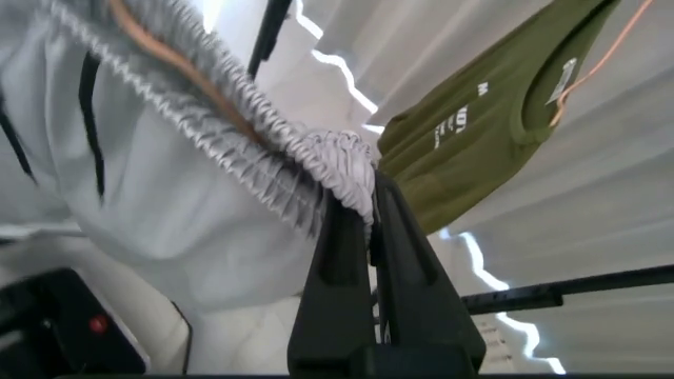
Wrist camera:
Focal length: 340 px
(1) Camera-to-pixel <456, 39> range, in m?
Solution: 1.107 meters
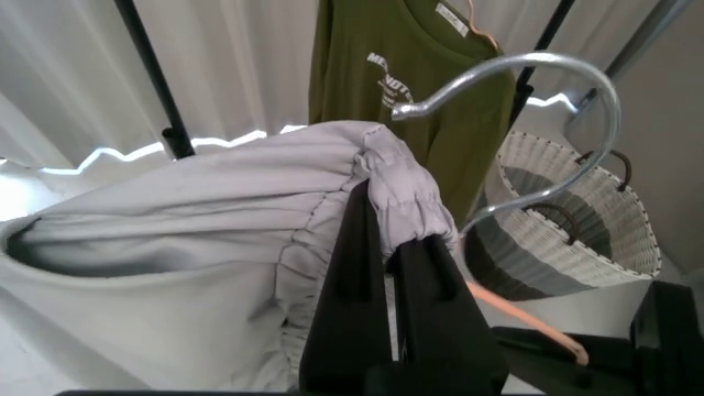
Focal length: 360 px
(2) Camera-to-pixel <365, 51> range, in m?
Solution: 0.654 meters
